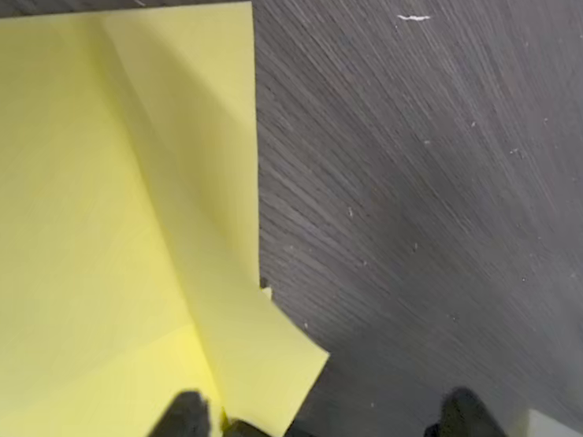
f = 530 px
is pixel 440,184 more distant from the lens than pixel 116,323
Yes.
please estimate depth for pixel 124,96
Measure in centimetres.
Estimated at 15.2 cm.
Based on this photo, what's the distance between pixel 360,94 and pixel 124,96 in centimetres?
Around 10.1 cm.
